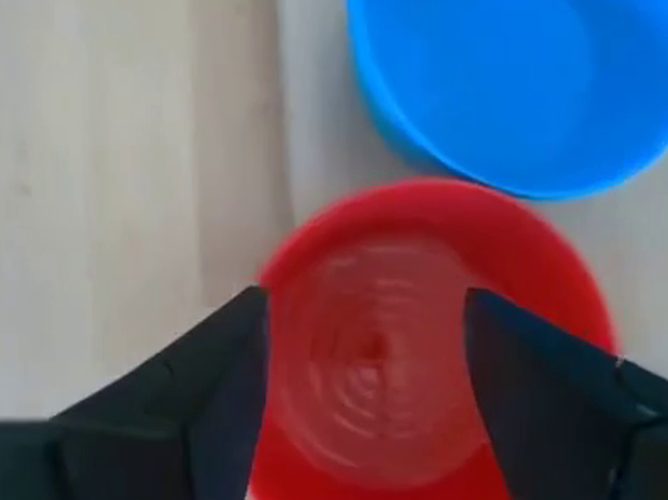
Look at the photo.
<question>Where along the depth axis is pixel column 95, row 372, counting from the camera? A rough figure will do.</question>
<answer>239 millimetres</answer>
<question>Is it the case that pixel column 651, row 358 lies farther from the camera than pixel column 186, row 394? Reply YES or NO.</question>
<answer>YES</answer>
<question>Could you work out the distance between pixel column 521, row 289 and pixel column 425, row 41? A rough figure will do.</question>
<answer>115 millimetres</answer>
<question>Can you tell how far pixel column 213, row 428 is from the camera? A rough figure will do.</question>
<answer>69 millimetres</answer>
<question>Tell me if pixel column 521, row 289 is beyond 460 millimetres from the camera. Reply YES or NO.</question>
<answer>NO</answer>
